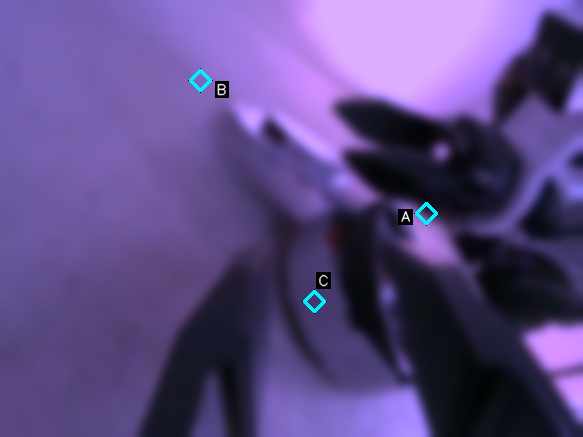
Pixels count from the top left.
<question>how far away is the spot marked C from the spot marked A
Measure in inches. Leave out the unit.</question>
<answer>3.7</answer>
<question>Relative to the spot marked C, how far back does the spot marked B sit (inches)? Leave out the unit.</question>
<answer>2.0</answer>
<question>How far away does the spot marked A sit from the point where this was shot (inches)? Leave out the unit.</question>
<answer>8.1</answer>
